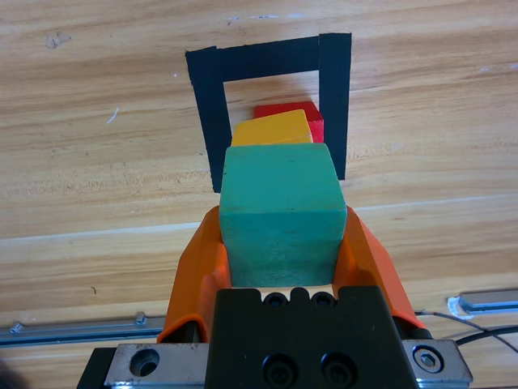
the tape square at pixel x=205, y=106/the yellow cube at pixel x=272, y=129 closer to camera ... yellow cube
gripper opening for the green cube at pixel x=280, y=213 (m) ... 0.040
